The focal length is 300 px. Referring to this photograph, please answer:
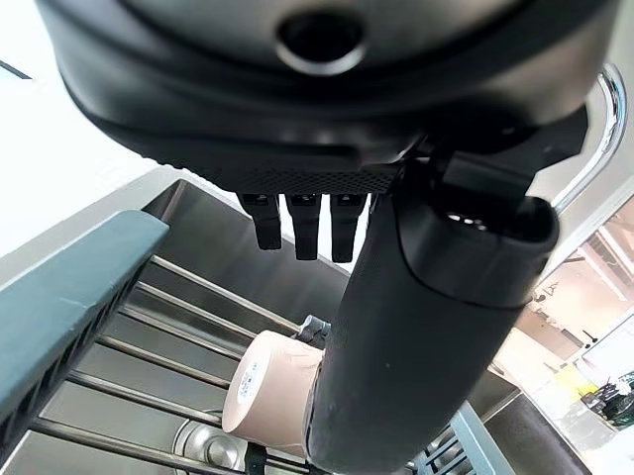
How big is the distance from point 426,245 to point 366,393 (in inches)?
1.50

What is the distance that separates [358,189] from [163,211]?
285mm

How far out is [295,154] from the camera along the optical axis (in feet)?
0.181

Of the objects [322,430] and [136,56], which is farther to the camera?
[322,430]

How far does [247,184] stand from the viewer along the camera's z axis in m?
0.080

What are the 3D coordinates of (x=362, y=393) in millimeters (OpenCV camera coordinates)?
(7, 33, 69)

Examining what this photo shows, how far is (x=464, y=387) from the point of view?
0.211ft

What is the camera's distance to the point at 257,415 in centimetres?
18.1

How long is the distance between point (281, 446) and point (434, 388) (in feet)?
0.574

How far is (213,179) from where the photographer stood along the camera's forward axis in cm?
7.6

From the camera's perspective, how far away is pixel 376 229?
0.063 metres

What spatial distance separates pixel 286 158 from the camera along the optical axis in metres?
0.057

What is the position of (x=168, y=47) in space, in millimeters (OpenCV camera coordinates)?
(-22, -28, 41)

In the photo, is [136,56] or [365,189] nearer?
[136,56]

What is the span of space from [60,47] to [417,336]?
0.075 m

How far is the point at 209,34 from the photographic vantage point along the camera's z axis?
0.130 ft

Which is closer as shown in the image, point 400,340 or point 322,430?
point 400,340

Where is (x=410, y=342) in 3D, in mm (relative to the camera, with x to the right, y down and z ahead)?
(16, 19, 60)

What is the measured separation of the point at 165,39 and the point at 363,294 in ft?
0.177

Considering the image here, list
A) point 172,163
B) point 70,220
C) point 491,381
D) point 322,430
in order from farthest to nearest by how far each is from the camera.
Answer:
point 491,381
point 70,220
point 322,430
point 172,163

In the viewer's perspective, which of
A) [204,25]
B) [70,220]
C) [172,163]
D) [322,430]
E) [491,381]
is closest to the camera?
[204,25]

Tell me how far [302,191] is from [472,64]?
0.050 meters

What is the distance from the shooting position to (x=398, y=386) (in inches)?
2.57
